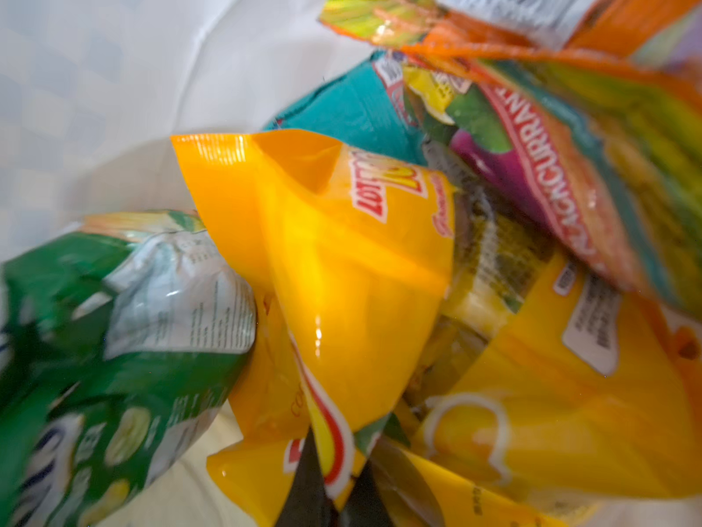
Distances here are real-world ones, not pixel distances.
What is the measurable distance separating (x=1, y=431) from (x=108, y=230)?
57mm

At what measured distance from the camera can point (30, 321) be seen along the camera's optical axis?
0.07 metres

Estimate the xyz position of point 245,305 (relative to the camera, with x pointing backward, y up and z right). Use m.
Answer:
(-0.123, -0.016, -0.045)

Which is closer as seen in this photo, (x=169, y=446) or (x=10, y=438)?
(x=10, y=438)

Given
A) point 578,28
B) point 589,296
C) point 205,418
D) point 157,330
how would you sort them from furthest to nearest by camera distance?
point 205,418 → point 157,330 → point 589,296 → point 578,28

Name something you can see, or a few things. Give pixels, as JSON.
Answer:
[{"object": "yellow packet", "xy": [334, 273]}]

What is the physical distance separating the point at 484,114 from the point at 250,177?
0.197 ft

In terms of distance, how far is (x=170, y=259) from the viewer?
3.96 inches

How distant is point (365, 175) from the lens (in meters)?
0.08

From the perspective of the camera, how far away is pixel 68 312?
79 mm

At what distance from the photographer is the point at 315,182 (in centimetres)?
7.2

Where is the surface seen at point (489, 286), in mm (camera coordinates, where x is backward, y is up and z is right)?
(-78, -5, 35)

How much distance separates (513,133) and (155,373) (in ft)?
0.41

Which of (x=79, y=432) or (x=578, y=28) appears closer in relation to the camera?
(x=578, y=28)

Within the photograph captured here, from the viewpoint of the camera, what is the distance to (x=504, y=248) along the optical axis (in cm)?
8.0

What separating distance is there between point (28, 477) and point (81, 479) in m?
0.01

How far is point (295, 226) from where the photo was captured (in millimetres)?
66

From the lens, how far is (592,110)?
0.06m
